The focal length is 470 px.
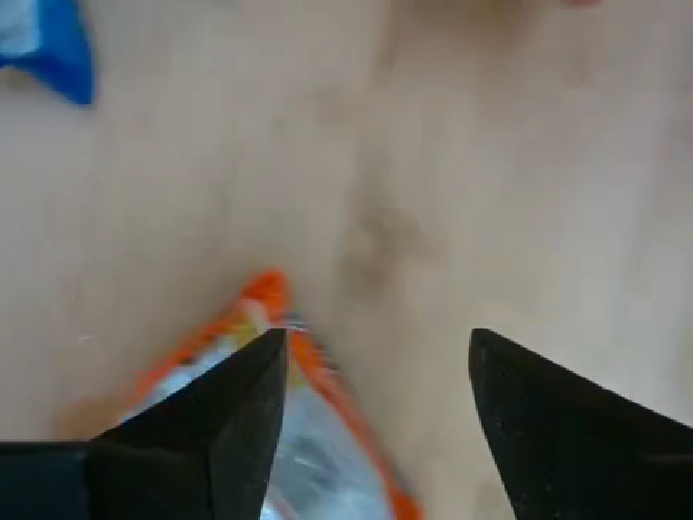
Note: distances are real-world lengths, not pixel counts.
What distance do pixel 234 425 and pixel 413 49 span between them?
0.17m

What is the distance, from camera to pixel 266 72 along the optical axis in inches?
6.84

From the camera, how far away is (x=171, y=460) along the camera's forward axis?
0.158ft

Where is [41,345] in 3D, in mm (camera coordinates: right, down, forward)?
(-112, 31, 165)

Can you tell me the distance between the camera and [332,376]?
7.55 inches

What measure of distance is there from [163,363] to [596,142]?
0.21 metres

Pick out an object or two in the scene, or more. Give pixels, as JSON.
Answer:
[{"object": "orange packet", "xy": [312, 445]}]

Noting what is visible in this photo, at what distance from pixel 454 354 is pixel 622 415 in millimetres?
147

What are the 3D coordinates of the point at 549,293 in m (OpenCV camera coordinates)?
(0.095, 0.016, 0.221)

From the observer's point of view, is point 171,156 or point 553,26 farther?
point 553,26

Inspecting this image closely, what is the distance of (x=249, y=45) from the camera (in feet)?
0.56

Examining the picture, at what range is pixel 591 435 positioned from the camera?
63mm

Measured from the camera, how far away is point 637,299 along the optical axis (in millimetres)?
236

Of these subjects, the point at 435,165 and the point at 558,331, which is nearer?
the point at 435,165

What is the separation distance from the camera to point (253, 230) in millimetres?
180

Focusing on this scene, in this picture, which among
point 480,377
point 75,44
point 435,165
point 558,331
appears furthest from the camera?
point 558,331

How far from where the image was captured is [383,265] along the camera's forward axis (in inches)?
7.74

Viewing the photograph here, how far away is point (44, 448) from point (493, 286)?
0.652 ft
